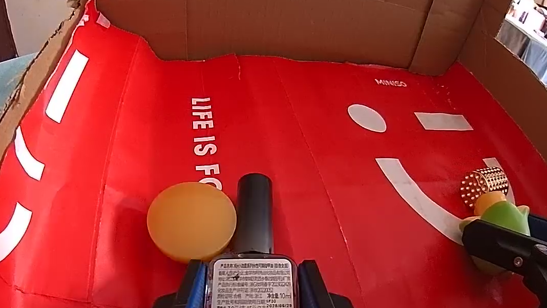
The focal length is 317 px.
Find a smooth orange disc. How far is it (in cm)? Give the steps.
Position in the image: (191, 224)
Opposite edges: (146, 222), (235, 222)
Span in pixels = 235 - 146 = 89 px
Real span ≈ 3.8 cm
Distance = focal length × real span / span in pixels = 317 × 3.8 / 89 = 13.5 cm
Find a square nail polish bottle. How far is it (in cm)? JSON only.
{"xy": [252, 298], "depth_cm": 10.5}
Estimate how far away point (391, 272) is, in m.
0.14
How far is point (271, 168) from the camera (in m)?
0.17
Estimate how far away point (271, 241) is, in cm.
13.2
